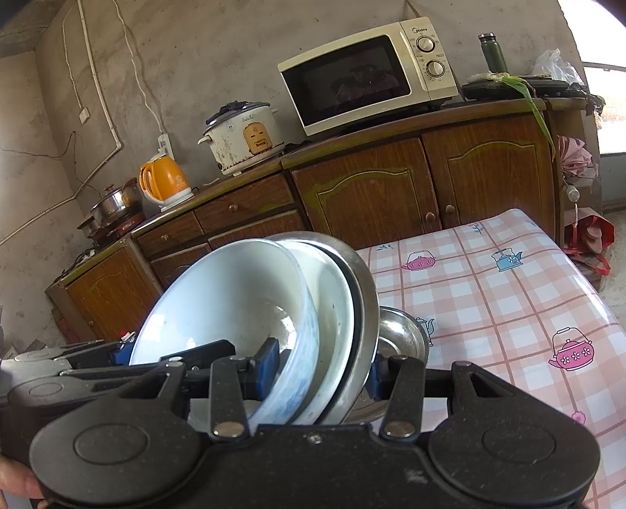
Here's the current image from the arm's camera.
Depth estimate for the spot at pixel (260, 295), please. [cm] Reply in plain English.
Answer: Looking through the camera, the spot at pixel (260, 295) is about 16 centimeters away.
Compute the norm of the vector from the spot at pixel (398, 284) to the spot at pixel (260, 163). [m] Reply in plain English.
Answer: Straight-line distance, the spot at pixel (398, 284) to the spot at pixel (260, 163): 0.68 meters.
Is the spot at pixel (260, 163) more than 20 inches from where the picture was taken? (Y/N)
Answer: Y
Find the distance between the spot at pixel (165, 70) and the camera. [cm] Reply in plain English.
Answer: Looking through the camera, the spot at pixel (165, 70) is about 106 centimeters away.
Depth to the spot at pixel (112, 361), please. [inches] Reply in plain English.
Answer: The spot at pixel (112, 361) sits 6 inches from the camera.
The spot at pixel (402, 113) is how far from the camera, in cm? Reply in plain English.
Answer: The camera sees the spot at pixel (402, 113) at a depth of 69 centimeters.
